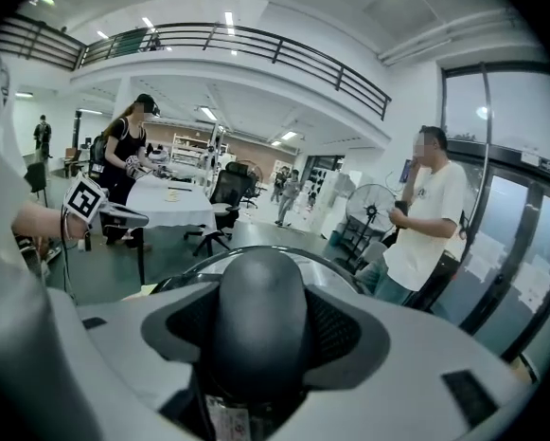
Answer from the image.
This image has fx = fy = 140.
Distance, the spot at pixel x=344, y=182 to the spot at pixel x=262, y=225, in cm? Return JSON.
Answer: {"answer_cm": 212.3}
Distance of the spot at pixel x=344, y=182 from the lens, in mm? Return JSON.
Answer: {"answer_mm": 3132}
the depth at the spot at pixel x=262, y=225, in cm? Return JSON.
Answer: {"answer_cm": 294.4}
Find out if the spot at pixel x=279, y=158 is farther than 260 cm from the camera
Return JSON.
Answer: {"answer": true}
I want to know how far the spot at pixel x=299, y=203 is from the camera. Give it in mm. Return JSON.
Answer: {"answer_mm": 5340}
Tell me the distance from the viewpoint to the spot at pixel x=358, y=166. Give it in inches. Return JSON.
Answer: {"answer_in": 127.1}
